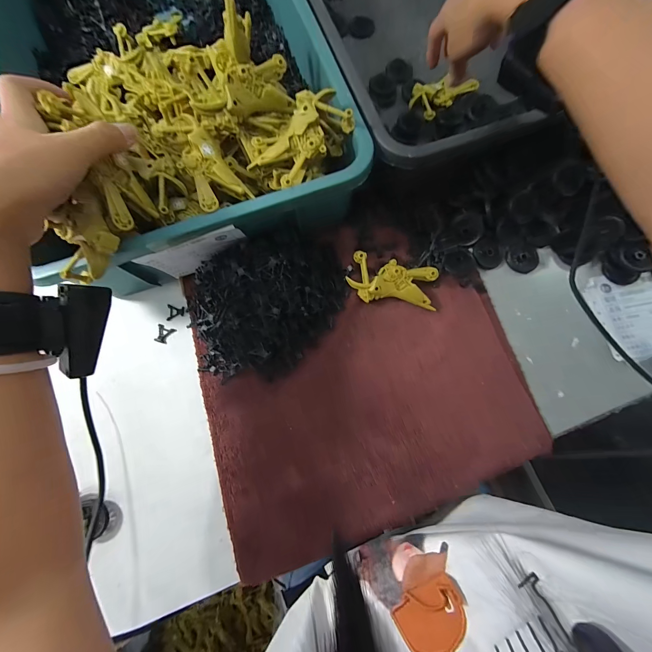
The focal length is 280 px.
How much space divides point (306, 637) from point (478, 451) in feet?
0.720

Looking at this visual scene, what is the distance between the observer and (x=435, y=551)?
0.183 m

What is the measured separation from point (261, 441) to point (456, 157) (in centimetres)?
38.5

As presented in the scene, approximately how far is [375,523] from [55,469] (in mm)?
269

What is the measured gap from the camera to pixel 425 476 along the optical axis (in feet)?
0.975

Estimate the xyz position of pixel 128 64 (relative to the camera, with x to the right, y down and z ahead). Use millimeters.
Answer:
(-242, -320, 349)

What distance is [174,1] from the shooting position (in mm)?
460

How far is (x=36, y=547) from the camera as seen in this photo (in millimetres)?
161

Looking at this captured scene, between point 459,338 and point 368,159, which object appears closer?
point 368,159

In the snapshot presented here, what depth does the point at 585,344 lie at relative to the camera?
32.3 centimetres

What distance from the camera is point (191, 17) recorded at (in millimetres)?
452

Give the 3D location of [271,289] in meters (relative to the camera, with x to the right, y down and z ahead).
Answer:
(-0.055, -0.036, 0.283)

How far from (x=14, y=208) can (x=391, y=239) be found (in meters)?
0.327

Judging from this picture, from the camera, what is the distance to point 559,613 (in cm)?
14.4

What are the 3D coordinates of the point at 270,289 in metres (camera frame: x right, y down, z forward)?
(-0.055, -0.037, 0.283)

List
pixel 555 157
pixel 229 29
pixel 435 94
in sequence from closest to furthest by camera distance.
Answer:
pixel 229 29
pixel 555 157
pixel 435 94

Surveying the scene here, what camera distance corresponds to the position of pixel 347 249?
351 mm

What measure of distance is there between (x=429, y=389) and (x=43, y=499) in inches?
12.73

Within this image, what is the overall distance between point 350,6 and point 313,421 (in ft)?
2.106

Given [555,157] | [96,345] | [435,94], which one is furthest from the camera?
[435,94]

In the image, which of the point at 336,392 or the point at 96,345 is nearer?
the point at 96,345

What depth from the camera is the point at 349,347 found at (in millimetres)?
330
